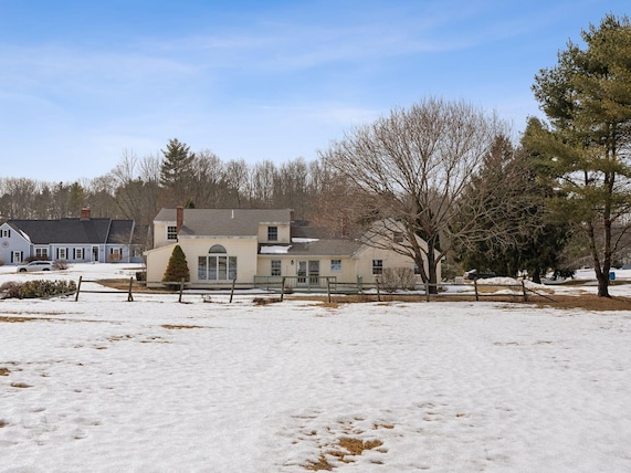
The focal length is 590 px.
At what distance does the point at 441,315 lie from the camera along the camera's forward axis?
22509 millimetres

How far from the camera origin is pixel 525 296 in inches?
1121

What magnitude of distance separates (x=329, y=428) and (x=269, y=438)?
3.00 ft

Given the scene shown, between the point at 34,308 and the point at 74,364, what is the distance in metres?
13.4

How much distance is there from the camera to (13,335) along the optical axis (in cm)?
1329

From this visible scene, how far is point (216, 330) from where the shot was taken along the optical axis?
54.4 feet

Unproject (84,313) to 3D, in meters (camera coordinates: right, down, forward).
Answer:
(-8.23, 2.73, 20.74)

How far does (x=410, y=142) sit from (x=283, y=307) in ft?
36.2

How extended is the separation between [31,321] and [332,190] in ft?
57.5

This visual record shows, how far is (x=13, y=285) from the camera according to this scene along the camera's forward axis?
2908 cm

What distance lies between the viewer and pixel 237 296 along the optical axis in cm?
3054

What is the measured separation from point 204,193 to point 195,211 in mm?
35618

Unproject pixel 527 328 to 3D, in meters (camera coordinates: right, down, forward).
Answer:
(6.47, 2.81, 17.95)

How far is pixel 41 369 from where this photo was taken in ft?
31.3

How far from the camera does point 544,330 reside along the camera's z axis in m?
17.3

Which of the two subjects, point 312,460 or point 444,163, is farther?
point 444,163

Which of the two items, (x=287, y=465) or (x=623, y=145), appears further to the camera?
(x=623, y=145)

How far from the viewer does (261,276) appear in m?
37.9

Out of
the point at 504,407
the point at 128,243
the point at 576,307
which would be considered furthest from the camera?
the point at 128,243

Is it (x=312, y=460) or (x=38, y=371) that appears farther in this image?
(x=38, y=371)

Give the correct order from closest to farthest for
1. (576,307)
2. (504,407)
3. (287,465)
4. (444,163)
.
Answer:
(287,465) → (504,407) → (576,307) → (444,163)

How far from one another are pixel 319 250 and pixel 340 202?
32.1 feet

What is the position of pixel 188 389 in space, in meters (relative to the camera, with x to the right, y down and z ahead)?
(-1.94, 2.34, 8.93)
